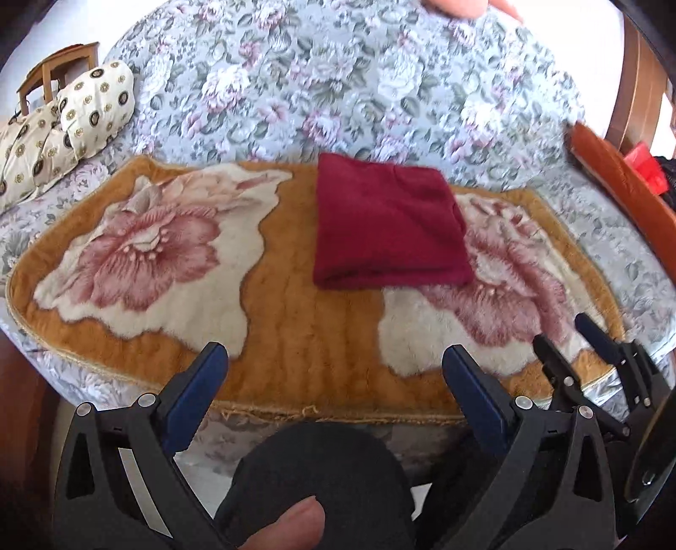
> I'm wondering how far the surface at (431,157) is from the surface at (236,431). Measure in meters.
roughly 0.591 meters
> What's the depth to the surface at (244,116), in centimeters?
roughly 46.0 centimeters
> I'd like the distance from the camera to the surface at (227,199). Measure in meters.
roughly 0.389 meters
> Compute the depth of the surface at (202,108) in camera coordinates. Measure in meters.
roughly 0.444 meters
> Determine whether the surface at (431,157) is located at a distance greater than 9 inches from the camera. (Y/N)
Y
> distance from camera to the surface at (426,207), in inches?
roughly 11.3 inches
